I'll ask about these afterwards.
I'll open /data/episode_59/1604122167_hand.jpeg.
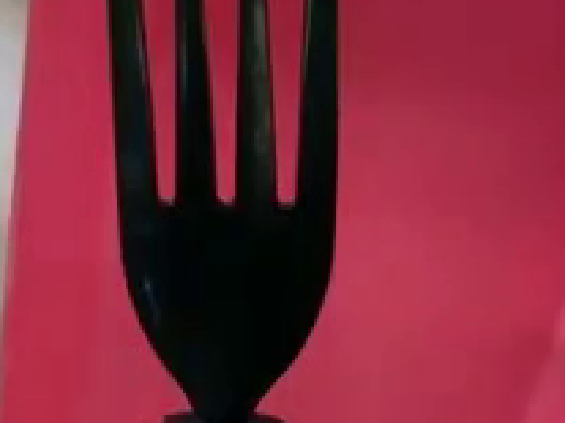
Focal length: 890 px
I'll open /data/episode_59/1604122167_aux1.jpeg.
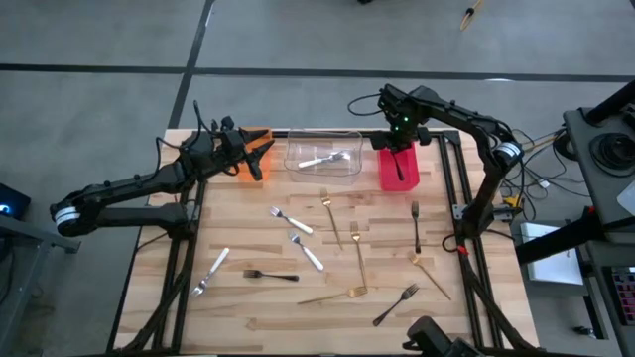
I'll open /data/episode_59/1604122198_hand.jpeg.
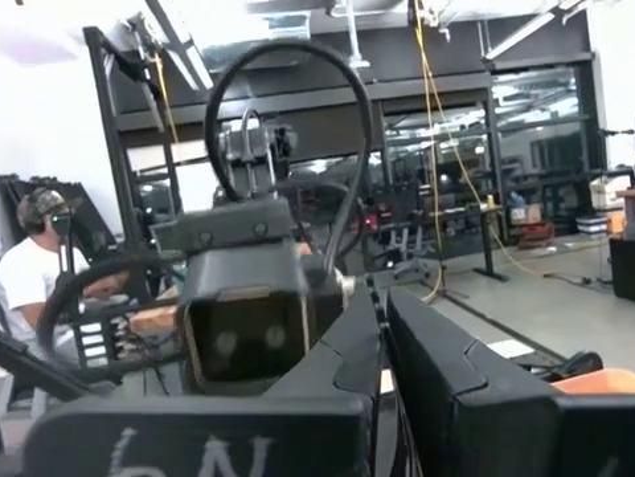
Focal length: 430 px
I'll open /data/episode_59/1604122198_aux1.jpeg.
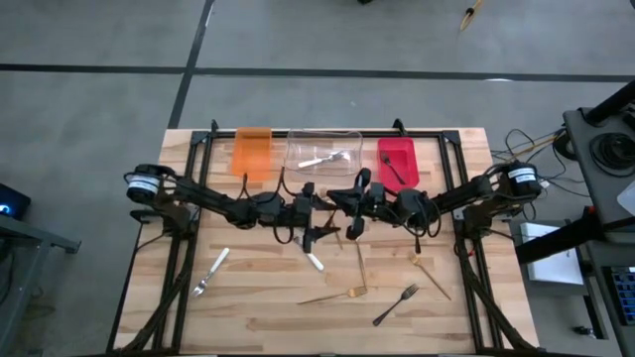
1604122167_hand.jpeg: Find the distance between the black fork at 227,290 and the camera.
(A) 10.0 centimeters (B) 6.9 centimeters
A
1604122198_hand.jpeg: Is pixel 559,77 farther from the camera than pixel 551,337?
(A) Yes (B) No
A
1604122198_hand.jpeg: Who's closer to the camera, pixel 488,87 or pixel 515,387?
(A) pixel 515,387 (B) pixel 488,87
A
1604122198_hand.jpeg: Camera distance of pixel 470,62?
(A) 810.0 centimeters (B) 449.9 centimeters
B
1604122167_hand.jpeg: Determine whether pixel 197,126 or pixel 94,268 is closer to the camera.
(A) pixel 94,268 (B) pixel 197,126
B
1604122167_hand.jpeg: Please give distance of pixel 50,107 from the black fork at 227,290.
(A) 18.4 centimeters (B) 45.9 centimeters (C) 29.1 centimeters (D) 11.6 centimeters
D
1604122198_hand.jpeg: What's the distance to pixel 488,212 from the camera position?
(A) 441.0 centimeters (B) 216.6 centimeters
A
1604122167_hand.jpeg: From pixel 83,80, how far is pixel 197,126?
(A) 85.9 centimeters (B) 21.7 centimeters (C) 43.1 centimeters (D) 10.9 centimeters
D
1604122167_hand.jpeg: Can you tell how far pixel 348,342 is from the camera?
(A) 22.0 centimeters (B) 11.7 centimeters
A
